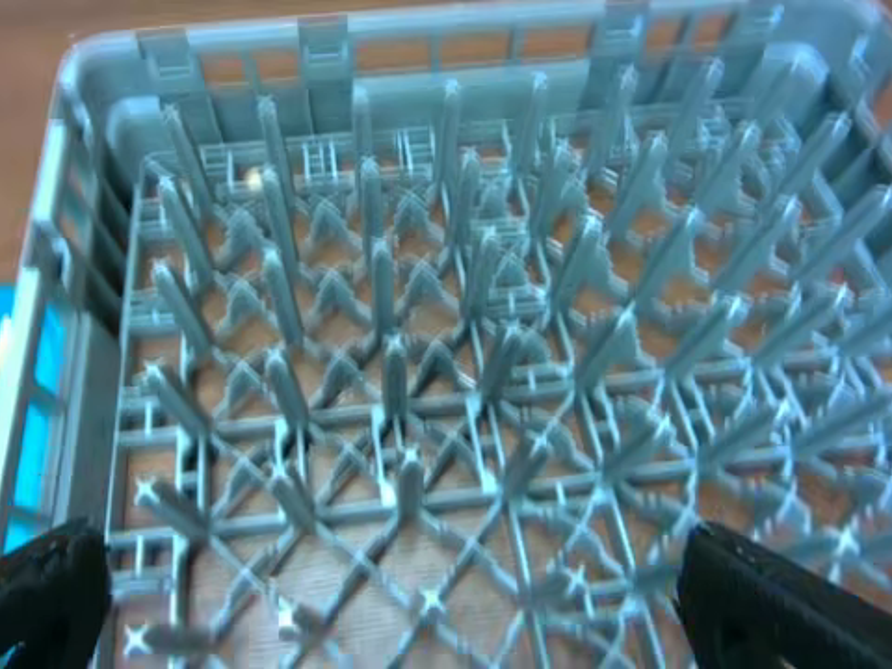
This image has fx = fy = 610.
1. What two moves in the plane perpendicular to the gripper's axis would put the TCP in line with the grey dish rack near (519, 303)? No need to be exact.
Aligning the claw with the grey dish rack near (519, 303) in the end effector's frame takes 75 millimeters right and 66 millimeters down.
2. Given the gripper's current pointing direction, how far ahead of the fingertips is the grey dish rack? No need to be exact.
Moving straight along its axis, the tool tip reaches the level of the grey dish rack after 270 millimeters.
